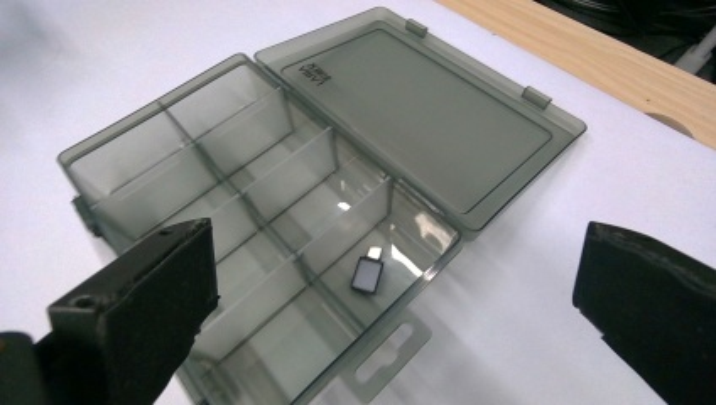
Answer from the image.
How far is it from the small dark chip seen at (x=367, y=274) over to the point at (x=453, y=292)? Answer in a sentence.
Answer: The point at (x=453, y=292) lies at a distance from the small dark chip seen at (x=367, y=274) of about 5 centimeters.
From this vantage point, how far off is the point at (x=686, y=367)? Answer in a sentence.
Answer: In this image, the depth of the point at (x=686, y=367) is roughly 6 centimeters.
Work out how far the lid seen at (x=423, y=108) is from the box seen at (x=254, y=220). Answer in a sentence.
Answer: Between the lid seen at (x=423, y=108) and the box seen at (x=254, y=220), the distance is 14 centimeters.
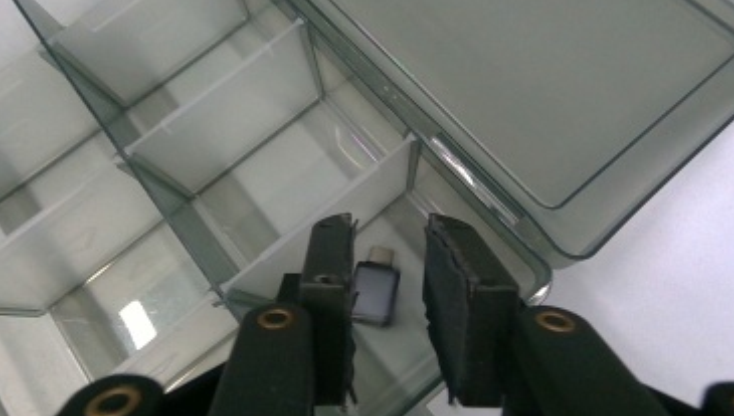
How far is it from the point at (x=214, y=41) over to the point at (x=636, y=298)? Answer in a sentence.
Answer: The point at (x=636, y=298) lies at a distance from the point at (x=214, y=41) of about 18 centimeters.
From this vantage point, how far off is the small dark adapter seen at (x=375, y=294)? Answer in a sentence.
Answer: In this image, the depth of the small dark adapter seen at (x=375, y=294) is roughly 13 centimeters.
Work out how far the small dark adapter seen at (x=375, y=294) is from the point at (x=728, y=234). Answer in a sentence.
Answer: Between the small dark adapter seen at (x=375, y=294) and the point at (x=728, y=234), the distance is 12 centimeters.
